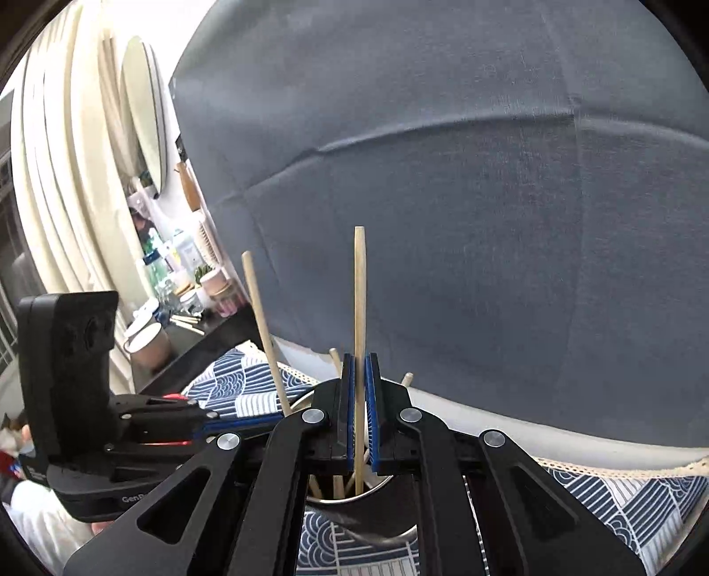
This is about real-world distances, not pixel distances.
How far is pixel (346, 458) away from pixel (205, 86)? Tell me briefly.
The Euclidean distance from pixel (346, 458) to pixel (205, 86) measures 46.5 cm.
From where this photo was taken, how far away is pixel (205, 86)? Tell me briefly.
The z-distance from the camera to pixel (205, 86) is 27.2 cm.
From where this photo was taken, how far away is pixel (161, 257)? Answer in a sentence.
The distance from the camera to pixel (161, 257) comes out to 76.2 cm.
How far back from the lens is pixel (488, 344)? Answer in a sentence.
Seen from the camera, pixel (488, 344) lies at a depth of 22.4 cm.
